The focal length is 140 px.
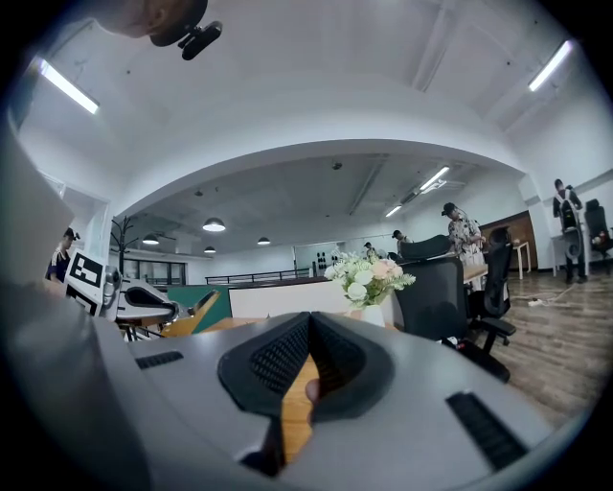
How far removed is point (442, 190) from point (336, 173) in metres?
3.516

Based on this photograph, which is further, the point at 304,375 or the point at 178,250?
the point at 178,250

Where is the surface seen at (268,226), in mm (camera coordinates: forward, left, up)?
(5362, 1599, 575)

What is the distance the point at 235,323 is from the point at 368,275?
0.873m

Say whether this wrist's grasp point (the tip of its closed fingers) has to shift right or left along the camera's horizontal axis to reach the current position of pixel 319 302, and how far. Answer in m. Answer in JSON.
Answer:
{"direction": "right", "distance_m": 0.063}

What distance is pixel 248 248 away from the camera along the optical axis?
5.217 metres

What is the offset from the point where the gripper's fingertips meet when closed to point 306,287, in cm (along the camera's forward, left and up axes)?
(79.6, 2.3, -23.8)

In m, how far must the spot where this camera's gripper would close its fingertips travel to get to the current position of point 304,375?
0.419

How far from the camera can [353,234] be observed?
5301 millimetres

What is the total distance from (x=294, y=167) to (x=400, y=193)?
3858 mm

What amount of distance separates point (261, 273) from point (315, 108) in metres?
4.947

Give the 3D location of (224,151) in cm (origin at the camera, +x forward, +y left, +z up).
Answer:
(121.4, 88.5, 93.4)

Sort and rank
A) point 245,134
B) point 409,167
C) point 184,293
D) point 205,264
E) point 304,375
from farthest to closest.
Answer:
1. point 205,264
2. point 409,167
3. point 245,134
4. point 184,293
5. point 304,375

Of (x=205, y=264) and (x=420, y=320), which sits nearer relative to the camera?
(x=420, y=320)

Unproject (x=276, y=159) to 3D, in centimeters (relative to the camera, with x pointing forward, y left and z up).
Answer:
(130.2, 34.1, 81.5)

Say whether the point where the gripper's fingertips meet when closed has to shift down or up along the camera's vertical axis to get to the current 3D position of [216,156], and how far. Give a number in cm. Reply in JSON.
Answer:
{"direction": "up", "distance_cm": 92.9}

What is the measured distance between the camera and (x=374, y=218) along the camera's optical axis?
208.85 inches

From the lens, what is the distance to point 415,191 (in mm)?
3697

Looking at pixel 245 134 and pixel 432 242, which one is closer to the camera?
pixel 432 242

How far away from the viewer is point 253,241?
17.294 feet

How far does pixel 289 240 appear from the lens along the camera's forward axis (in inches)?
208.45

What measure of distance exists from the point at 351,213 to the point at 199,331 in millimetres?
5484

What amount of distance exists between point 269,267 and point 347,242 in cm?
298.7

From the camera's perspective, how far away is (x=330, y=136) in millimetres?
1146

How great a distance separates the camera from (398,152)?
4.213ft

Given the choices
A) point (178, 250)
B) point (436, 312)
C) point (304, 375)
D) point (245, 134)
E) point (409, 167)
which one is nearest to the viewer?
point (304, 375)

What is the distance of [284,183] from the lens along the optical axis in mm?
3695
